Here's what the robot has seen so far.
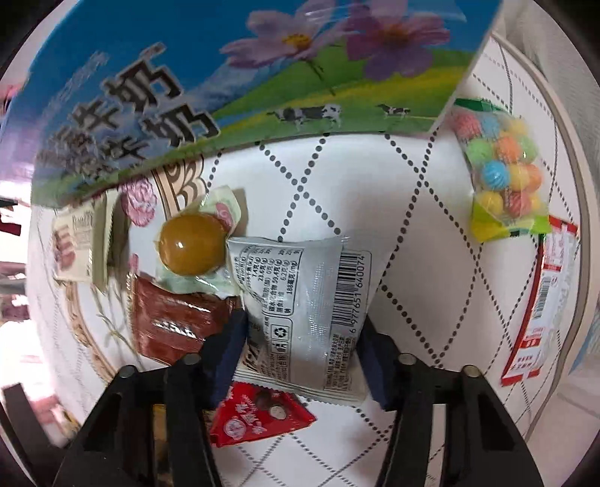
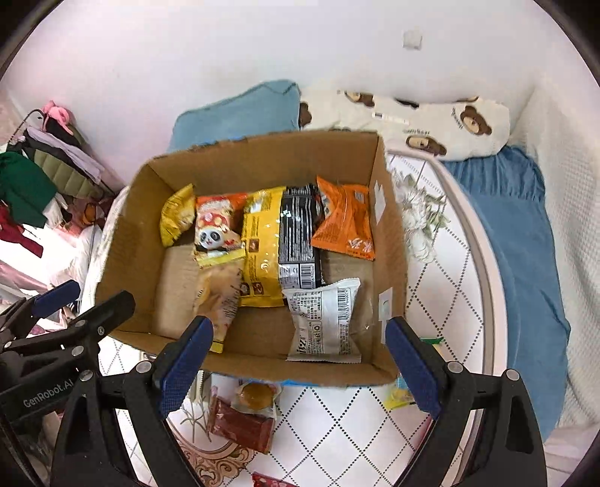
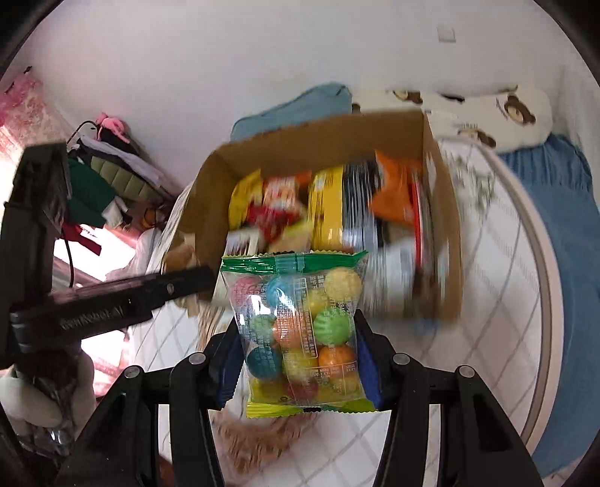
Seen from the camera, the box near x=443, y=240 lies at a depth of 8in.
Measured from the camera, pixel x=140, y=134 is 50in away.
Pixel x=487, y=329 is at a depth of 7in.
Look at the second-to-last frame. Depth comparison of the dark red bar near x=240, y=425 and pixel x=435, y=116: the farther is pixel x=435, y=116.
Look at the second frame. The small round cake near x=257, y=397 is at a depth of 9in.
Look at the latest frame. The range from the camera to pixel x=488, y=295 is 8in.
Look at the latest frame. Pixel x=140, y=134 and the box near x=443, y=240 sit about 75in from each other.
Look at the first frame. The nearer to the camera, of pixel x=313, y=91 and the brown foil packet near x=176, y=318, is pixel x=313, y=91.
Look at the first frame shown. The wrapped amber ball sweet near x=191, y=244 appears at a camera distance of 4in.
